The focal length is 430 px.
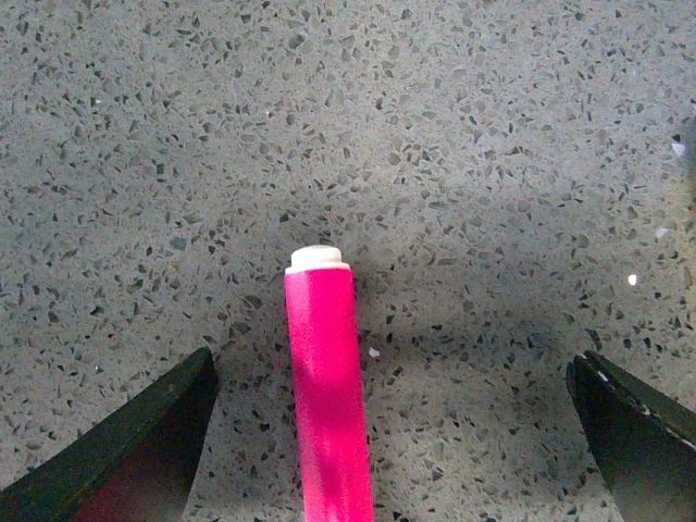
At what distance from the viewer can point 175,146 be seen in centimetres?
10.8

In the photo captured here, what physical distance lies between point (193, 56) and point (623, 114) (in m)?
0.11

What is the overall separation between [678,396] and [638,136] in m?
0.07

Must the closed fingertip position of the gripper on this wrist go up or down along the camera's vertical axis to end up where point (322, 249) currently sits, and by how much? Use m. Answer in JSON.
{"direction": "up", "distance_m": 0.026}

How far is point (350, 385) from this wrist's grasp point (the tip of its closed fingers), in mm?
10

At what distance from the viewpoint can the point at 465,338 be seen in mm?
105

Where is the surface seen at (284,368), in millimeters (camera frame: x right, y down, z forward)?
(-15, 24, 104)

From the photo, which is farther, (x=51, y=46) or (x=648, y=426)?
(x=51, y=46)

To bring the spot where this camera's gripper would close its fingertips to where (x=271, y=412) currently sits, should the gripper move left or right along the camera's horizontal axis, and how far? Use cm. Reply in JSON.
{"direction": "left", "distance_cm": 2.6}

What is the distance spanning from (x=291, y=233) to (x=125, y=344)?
4.8 cm

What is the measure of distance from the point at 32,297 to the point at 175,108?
58 mm

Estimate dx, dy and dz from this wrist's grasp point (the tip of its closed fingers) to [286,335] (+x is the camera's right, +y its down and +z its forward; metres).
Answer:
(-0.023, -0.006, 0.004)

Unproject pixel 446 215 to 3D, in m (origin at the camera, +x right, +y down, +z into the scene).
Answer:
(0.024, -0.013, 0.108)

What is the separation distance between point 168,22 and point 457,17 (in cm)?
7.6

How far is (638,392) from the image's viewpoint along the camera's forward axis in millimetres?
81

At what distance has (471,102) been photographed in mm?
111

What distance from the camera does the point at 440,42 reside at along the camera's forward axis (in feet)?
0.37

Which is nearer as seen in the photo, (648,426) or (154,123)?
(648,426)

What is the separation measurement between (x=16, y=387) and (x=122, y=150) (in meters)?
0.06

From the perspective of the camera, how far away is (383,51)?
11.2 centimetres

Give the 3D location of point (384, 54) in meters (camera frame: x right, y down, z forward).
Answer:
(0.009, -0.055, 0.112)

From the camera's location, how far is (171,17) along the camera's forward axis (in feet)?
0.37

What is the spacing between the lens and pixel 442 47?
0.370 ft

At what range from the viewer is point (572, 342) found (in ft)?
0.35

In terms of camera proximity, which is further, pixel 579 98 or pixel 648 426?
pixel 579 98
